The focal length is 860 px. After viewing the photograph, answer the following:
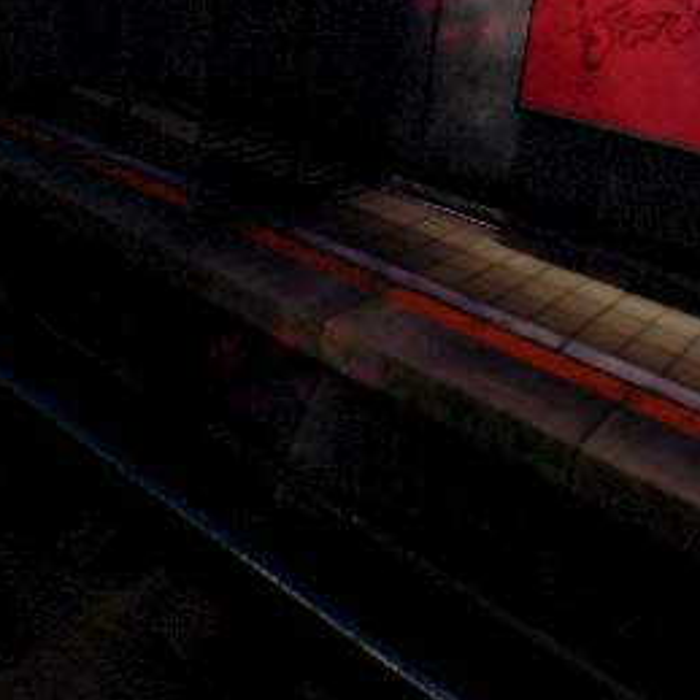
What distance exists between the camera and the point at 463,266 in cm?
729

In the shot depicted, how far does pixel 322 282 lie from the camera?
683 cm

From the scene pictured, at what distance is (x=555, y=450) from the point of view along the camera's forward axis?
5381 mm

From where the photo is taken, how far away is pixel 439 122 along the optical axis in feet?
27.3

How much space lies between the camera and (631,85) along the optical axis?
20.6 feet

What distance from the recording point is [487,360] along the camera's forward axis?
6.01 meters

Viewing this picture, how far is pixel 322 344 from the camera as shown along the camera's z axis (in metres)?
6.39

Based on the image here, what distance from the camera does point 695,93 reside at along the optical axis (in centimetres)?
598
